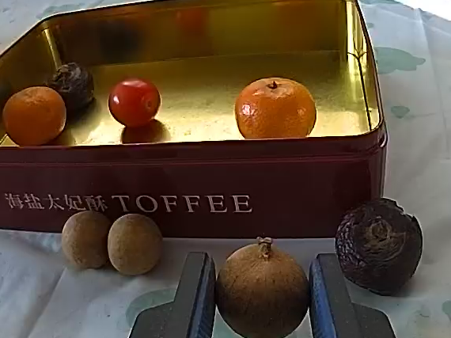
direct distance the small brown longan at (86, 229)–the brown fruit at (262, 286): 0.112m
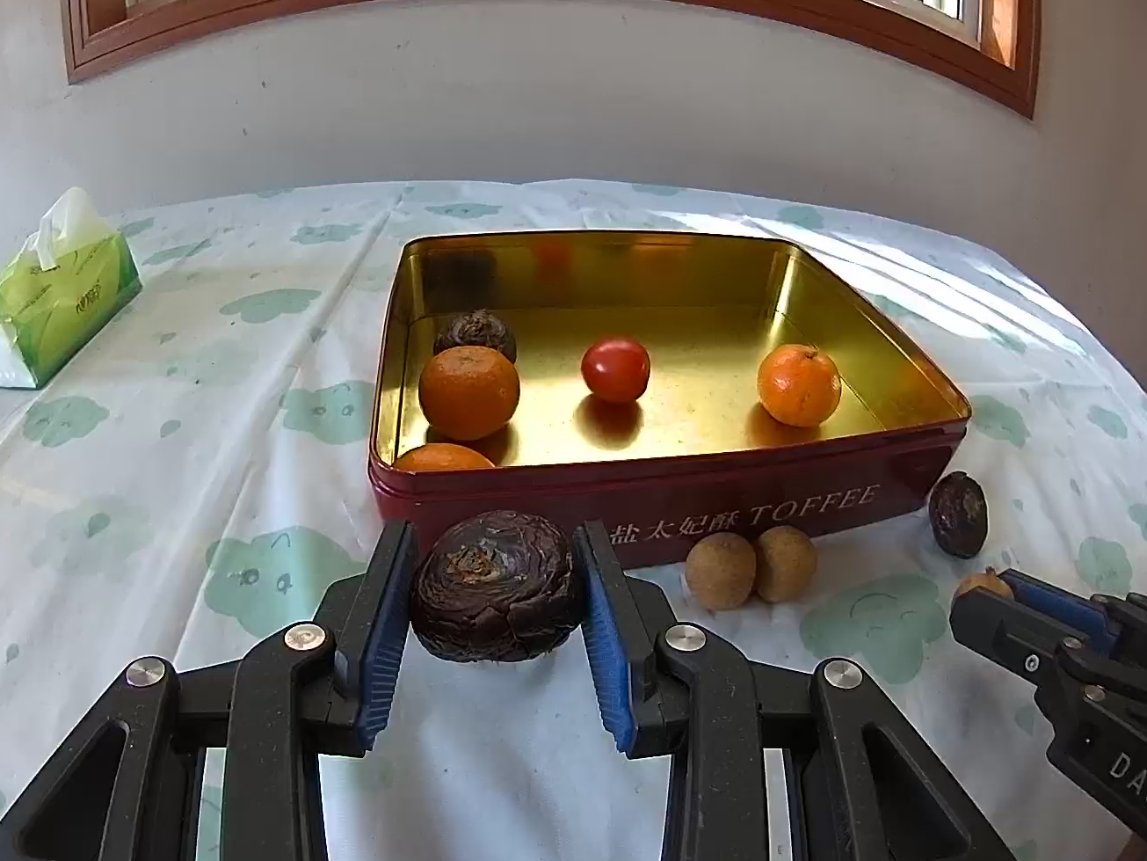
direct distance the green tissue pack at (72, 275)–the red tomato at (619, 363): 0.357m
